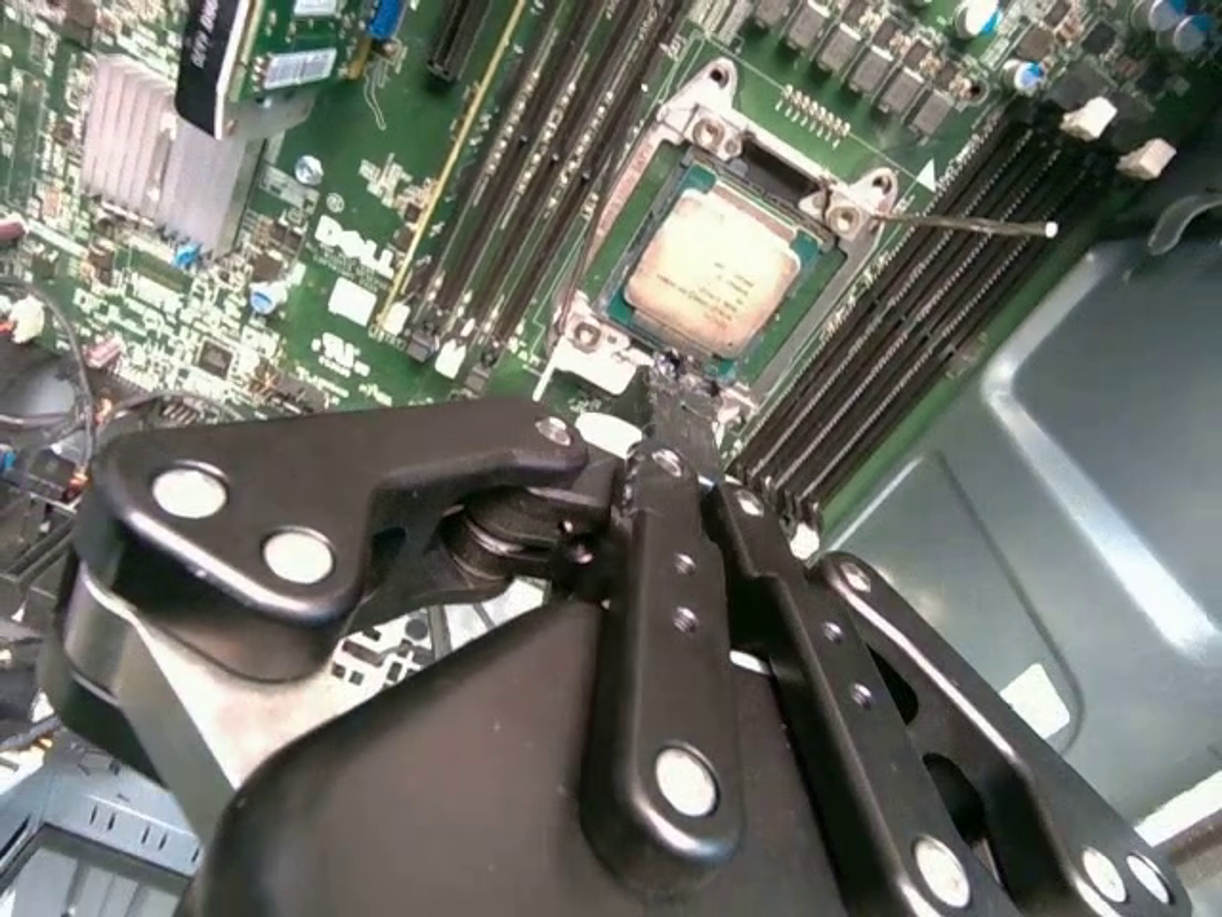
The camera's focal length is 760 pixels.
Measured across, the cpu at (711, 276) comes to 4 cm.
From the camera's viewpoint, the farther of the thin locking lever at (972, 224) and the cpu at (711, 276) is the cpu.
